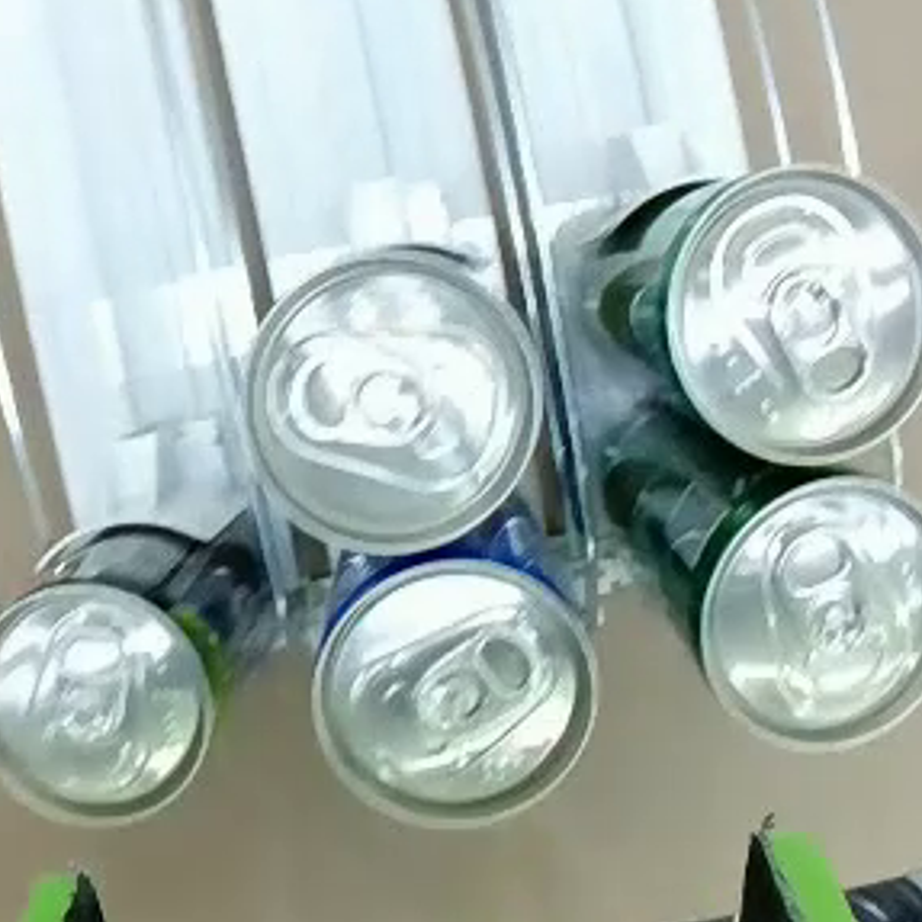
Operator: Which direction, left or right, would a camera pan that heads toward the black Pepsi can at [97, 698]?
Robot: left
Operator: Gust hitting the green can at [836, 608] on its centre-facing side: would it move left or right in the photo?
Robot: right
Operator: After a quarter turn to the right, which edge would the green can at [836, 608] be closer to, the top or bottom?
Robot: bottom
